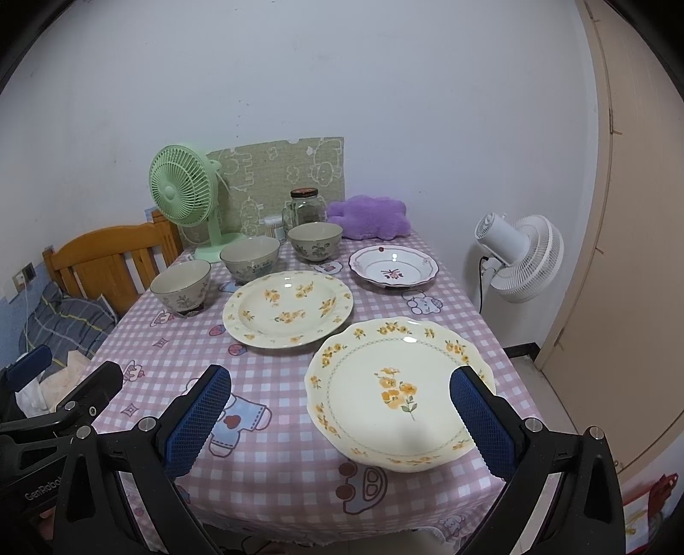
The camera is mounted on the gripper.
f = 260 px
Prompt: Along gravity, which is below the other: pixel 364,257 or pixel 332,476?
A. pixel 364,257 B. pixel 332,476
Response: B.

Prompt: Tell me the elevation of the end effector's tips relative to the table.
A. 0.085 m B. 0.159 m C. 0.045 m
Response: B.

